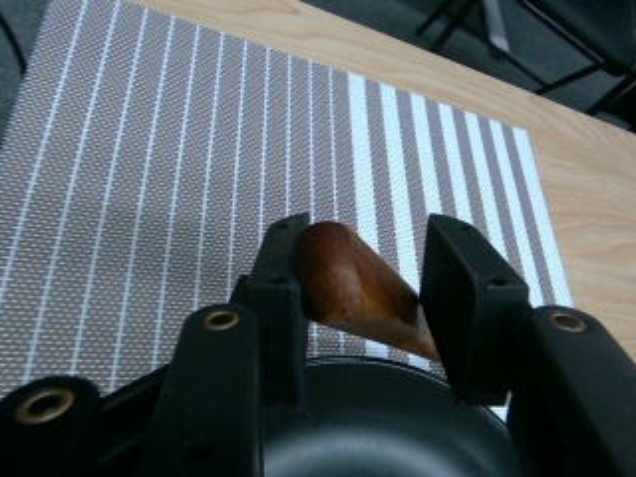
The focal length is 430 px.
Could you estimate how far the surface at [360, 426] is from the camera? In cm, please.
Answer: About 16.6cm.
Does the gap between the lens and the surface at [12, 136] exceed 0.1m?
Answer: yes
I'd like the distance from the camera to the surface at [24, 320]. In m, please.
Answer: 0.146m, roughly.
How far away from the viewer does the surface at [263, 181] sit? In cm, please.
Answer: Estimated at 20.6cm.
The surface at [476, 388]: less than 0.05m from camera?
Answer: no
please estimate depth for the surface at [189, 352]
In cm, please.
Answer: About 6.4cm from the camera.
